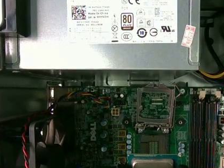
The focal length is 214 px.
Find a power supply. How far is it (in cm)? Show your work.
Position in the image: (108, 20)
Edge pixels: (30, 19), (198, 21)
Size in the image = √((198 - 30)² + (21 - 19)²) = 168 px
True size ≈ 11.9 cm
Depth = focal length × true size / size in the image = 214 × 11.9 / 168 = 15.2 cm
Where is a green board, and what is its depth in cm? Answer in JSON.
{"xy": [103, 133], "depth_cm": 29.1}
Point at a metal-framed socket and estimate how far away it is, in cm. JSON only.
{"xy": [155, 106], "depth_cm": 29.6}
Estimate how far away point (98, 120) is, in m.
0.30
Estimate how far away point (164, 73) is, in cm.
18.8
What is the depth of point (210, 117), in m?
0.29
